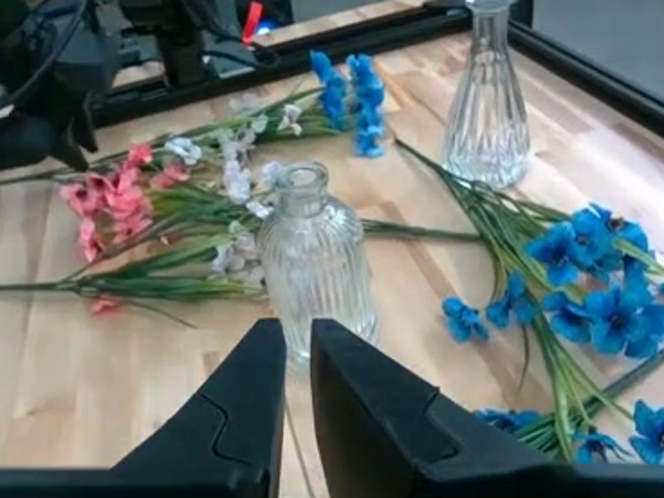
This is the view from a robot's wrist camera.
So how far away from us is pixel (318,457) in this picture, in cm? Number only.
30.6
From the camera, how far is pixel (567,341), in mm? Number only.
342
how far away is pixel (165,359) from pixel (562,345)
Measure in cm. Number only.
23.2
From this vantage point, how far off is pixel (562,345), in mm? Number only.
332
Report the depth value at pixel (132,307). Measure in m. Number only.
0.401
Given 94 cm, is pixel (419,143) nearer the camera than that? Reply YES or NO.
YES
